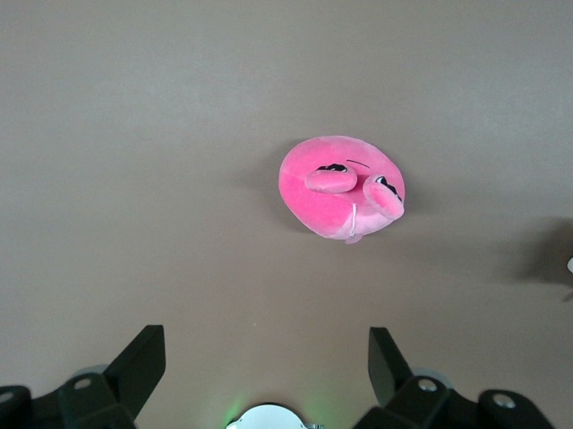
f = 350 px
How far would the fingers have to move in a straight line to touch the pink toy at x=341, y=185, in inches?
10.6 inches.
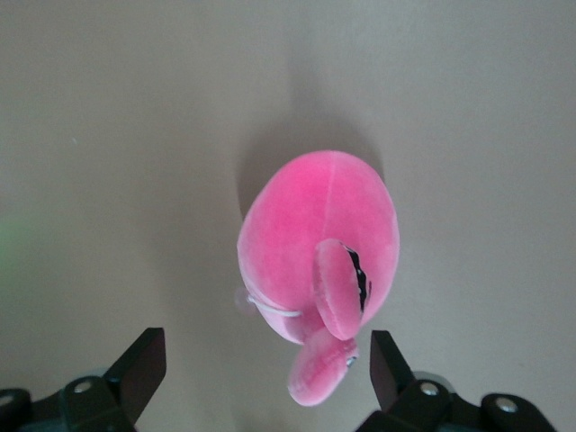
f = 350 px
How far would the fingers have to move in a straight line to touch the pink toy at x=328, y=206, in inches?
5.2 inches.
